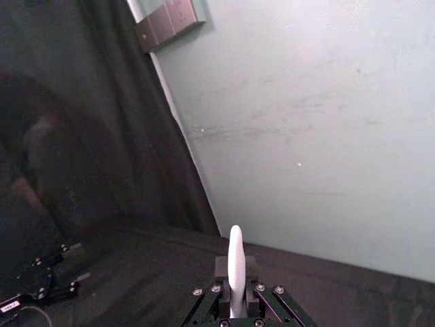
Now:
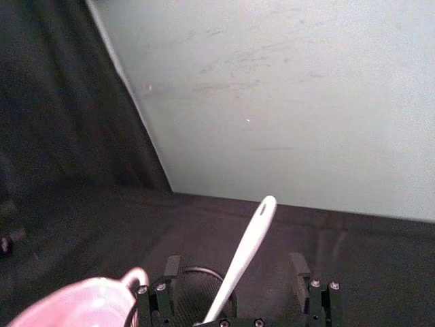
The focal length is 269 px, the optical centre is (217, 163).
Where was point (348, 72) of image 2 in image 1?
[410, 120]
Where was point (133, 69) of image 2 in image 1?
[187, 112]
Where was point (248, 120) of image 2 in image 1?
[299, 164]
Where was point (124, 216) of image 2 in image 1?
[176, 260]
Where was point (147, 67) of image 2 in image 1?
[200, 112]
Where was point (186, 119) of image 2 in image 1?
[236, 160]
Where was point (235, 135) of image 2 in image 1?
[285, 178]
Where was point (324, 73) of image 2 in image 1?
[382, 121]
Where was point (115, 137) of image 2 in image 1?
[167, 176]
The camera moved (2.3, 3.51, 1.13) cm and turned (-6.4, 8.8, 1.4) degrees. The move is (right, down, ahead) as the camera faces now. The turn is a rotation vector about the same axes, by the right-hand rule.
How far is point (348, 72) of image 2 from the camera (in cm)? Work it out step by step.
Match in image 1: (410, 120)
Lens distortion: small
Without the rotation = (410, 120) rotated by (6.4, -8.8, -1.4) degrees = (356, 90)
Parallax in y = 90 - 72 = 18 px
Pixels from centre = 90 - 163 = -73 px
Depth = (focal length * move down - pixels from centre * move ahead) / parallax = (269 * 3.51 - (-73) * 1.13) / 18 = (944.19 - (-82.49)) / 18 = 1026.68 / 18 = 57.0 cm
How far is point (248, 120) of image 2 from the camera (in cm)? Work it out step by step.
Match in image 1: (299, 164)
Lens distortion: small
Without the rotation = (299, 164) rotated by (6.4, -8.8, -1.4) degrees = (255, 133)
Parallax in y = 133 - 120 = 13 px
Pixels from centre = 133 - 163 = -30 px
Depth = (focal length * move down - pixels from centre * move ahead) / parallax = (269 * 3.51 - (-30) * 1.13) / 13 = (944.19 - (-33.9)) / 13 = 978.09 / 13 = 75.2 cm
